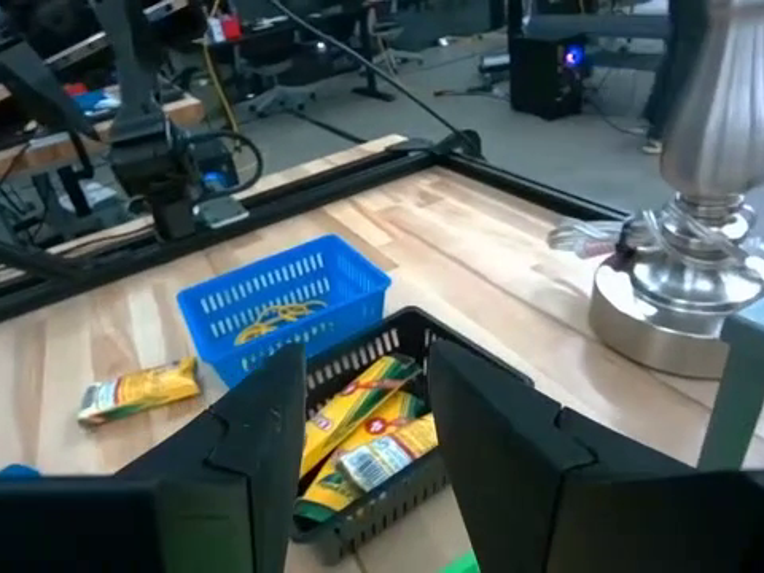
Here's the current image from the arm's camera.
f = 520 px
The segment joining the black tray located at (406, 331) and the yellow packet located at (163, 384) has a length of 0.193 m.
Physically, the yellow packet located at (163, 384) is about 0.090 m in length.
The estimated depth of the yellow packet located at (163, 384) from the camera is 0.405 m.
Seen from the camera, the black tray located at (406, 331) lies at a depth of 0.368 m.
